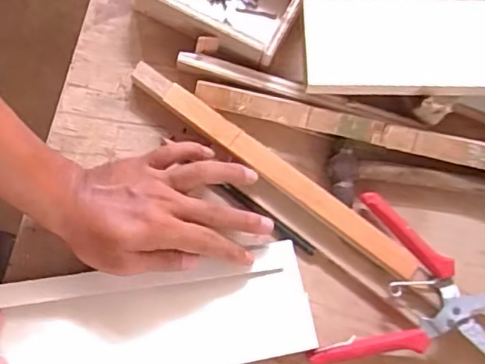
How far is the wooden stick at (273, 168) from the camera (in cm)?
51.1
